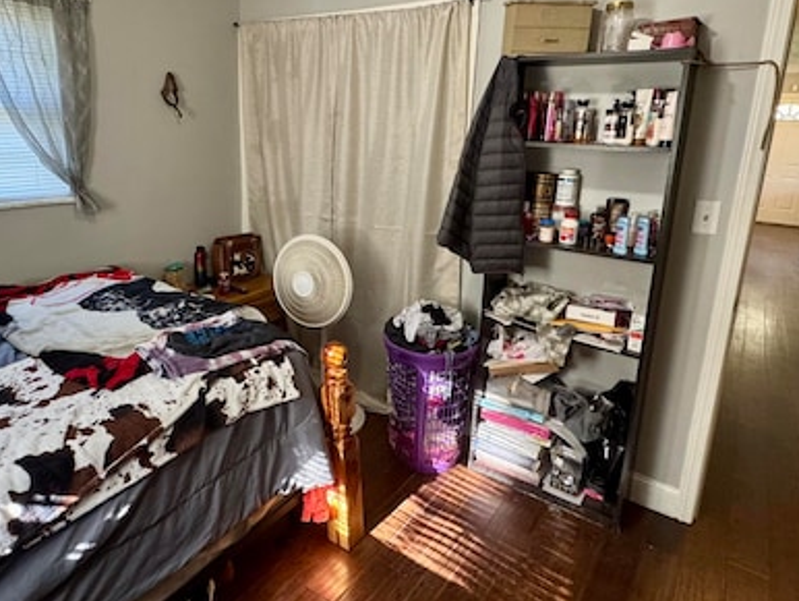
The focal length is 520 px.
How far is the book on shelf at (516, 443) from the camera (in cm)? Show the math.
Opposite edges: (475, 428), (547, 444)
True span ≈ 31.6 cm
Span in pixels = √((547 − 475)² + (444 − 428)²) = 74 px
Depth = focal length × true span ÷ span in pixels = 520 × 31.6 ÷ 74 = 222.1 cm
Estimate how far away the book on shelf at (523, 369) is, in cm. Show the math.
Opposite edges: (487, 369), (559, 367)
True span ≈ 29.1 cm
Span in pixels = √((559 − 487)² + (369 − 367)²) = 72 px
Depth = focal length × true span ÷ span in pixels = 520 × 29.1 ÷ 72 = 210.2 cm
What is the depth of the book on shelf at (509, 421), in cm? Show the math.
Opposite edges: (479, 410), (549, 435)
True span ≈ 31.1 cm
Span in pixels = √((549 − 479)² + (435 − 410)²) = 74 px
Depth = focal length × true span ÷ span in pixels = 520 × 31.1 ÷ 74 = 218.5 cm
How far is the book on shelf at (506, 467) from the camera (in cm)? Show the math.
Opposite edges: (473, 459), (541, 482)
True span ≈ 30.6 cm
Span in pixels = √((541 − 473)² + (482 − 459)²) = 72 px
Depth = focal length × true span ÷ span in pixels = 520 × 30.6 ÷ 72 = 221.0 cm
